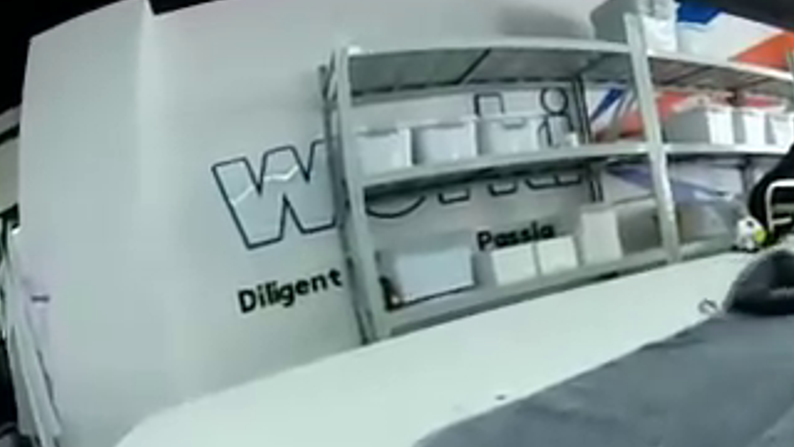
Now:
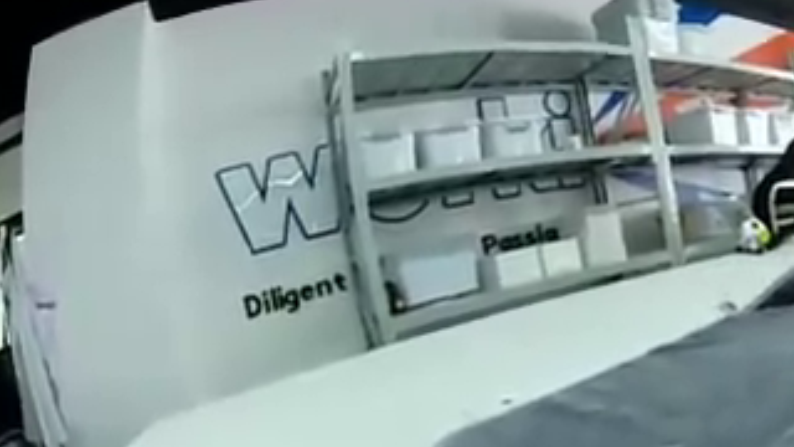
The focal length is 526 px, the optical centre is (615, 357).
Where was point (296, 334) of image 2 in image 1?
[290, 328]
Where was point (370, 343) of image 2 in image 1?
[364, 339]
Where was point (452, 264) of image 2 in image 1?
[448, 260]
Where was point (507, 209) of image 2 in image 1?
[503, 206]
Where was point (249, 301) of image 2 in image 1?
[244, 296]
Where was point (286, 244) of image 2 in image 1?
[282, 239]
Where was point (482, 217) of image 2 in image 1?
[478, 213]
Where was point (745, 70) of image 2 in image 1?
[743, 70]
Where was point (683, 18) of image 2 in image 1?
[682, 17]
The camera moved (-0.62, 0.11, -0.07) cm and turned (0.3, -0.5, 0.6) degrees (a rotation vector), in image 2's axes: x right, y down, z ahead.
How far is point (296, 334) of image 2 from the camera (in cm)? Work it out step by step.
In image 1: (290, 328)
Lens distortion: too large to triangulate
Depth by eye ≈ 220.6 cm
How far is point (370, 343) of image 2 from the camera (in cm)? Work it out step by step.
In image 1: (364, 339)
Lens distortion: too large to triangulate
Depth by eye ≈ 238.9 cm
